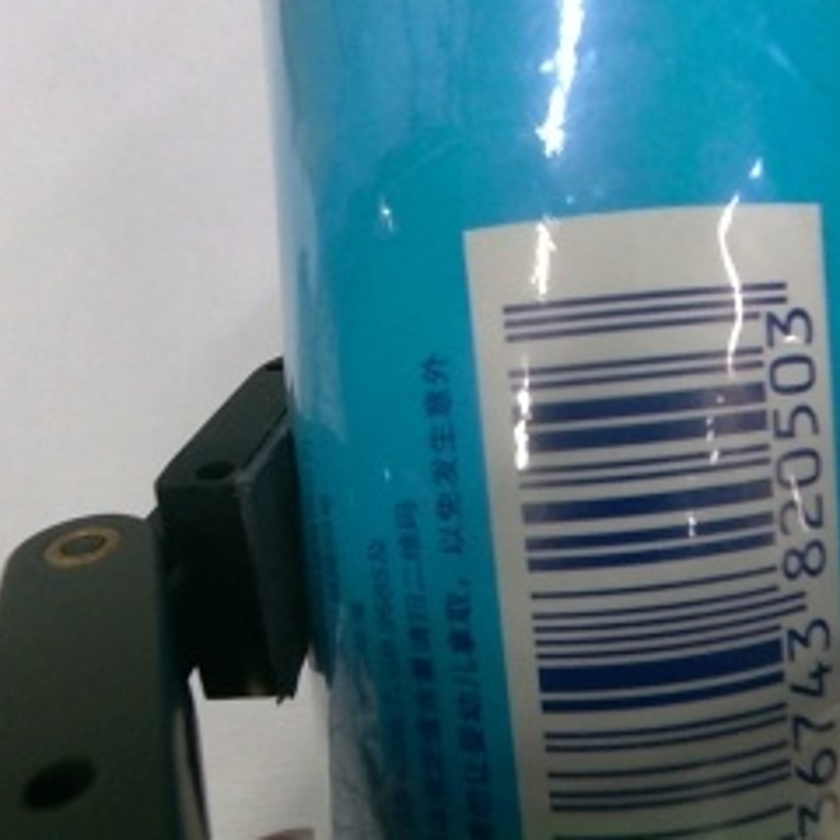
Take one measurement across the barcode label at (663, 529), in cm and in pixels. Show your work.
Physical span ~ 2.9 cm
Endpoints: (495, 541), (838, 518)
Span in the image = sqrt((838 - 495)**2 + (541 - 518)**2) = 344 px
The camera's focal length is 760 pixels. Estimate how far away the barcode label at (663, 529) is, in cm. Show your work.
Depth = focal length * physical span / span in the image = 760 * 2.9 / 344 = 6.4 cm
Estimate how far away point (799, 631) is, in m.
0.06
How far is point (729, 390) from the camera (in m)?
0.06
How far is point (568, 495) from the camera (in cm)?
6.1
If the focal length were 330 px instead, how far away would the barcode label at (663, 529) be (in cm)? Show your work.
Depth = focal length * physical span / span in the image = 330 * 2.9 / 344 = 2.8 cm
